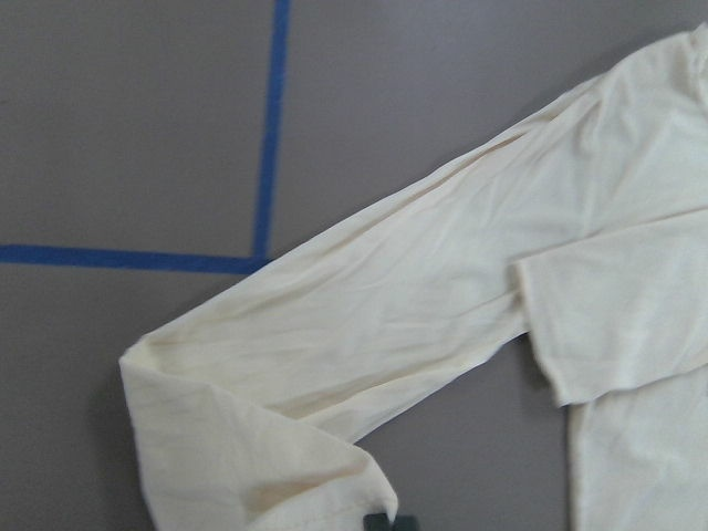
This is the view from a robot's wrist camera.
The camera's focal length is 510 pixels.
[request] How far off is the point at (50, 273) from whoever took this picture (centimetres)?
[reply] About 25.3 cm
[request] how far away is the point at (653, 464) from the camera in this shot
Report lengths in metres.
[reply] About 0.313 m
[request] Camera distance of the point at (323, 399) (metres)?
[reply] About 0.275 m
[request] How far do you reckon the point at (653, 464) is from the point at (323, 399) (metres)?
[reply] About 0.209 m
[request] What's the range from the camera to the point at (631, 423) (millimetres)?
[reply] About 316 mm
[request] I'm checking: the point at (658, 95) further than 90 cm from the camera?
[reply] No
